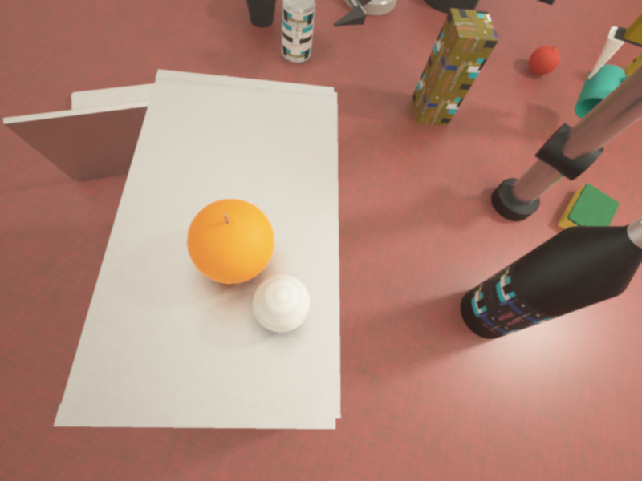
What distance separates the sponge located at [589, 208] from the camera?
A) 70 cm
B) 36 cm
A

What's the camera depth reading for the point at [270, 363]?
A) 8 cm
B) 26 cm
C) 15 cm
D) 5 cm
B

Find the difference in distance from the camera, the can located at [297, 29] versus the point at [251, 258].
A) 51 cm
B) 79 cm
A

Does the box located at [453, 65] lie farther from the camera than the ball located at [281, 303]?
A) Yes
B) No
A

